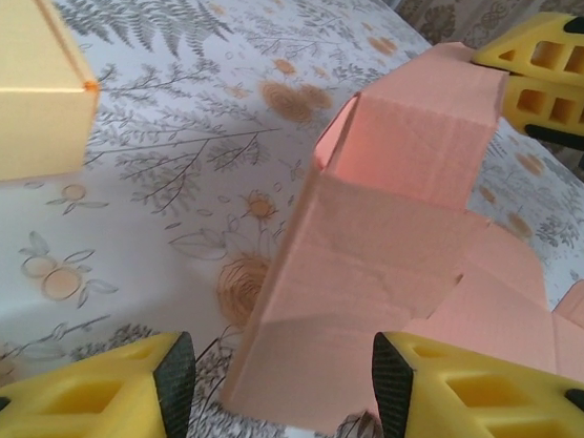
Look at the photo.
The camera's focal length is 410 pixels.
Toward the salmon-pink paper box @ (384, 252), the yellow box @ (18, 89) must move in the image in this vertical direction: down.
Which way the yellow box @ (18, 89) moves to reach the salmon-pink paper box @ (384, 252), left or right in the image: right.
